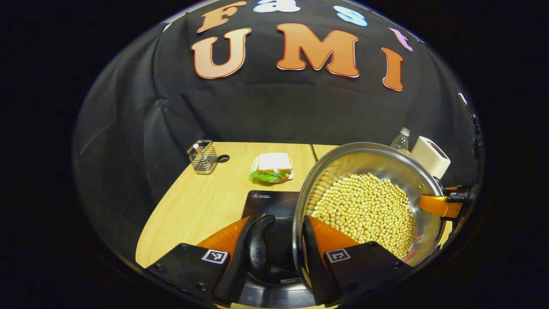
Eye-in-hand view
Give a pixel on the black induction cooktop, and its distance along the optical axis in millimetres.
(268, 201), 316 mm
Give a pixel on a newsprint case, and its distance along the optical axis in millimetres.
The camera can't see the newsprint case from here.
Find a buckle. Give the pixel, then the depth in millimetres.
The camera can't see the buckle from here.
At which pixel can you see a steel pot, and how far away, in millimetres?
(373, 161), 204 mm
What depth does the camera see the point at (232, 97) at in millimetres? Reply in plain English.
Seen from the camera, the point at (232, 97) lies at a depth of 479 mm.
